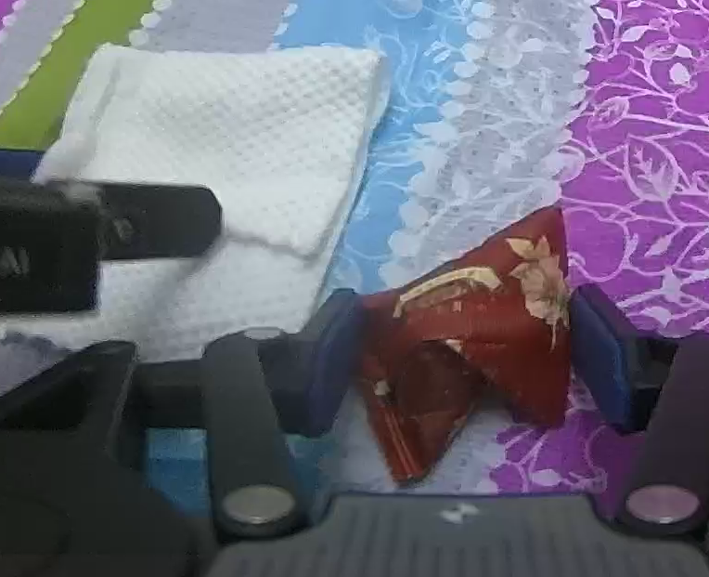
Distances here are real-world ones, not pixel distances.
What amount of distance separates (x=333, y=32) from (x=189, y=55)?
0.052 meters

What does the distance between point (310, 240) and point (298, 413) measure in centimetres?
8.7

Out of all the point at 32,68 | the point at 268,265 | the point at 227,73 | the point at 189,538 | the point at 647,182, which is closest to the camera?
the point at 189,538

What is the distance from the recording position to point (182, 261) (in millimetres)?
197

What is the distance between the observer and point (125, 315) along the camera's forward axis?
0.631 feet

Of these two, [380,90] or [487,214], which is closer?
[487,214]

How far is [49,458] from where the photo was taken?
2.87 inches

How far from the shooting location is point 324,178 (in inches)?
7.79

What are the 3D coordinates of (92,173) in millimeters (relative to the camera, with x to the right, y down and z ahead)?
(-91, -36, 223)

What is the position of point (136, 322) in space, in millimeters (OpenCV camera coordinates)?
(-62, 12, 191)

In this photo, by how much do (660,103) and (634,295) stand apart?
0.197 ft

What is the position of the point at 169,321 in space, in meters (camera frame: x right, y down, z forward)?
(-0.052, 0.010, 0.191)

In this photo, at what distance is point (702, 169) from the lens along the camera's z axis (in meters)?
0.160

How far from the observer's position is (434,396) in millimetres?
155

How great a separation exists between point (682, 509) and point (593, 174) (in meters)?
0.132

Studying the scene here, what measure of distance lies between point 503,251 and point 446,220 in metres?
0.042

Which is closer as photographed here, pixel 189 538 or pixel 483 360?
pixel 189 538

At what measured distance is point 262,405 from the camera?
0.091 meters

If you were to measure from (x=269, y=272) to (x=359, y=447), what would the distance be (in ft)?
0.178

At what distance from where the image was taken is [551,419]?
15.5 centimetres

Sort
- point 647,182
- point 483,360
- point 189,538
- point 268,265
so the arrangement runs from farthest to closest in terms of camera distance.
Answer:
point 268,265 → point 647,182 → point 483,360 → point 189,538

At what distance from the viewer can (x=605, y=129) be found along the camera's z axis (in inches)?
7.16

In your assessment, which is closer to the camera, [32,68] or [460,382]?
[460,382]
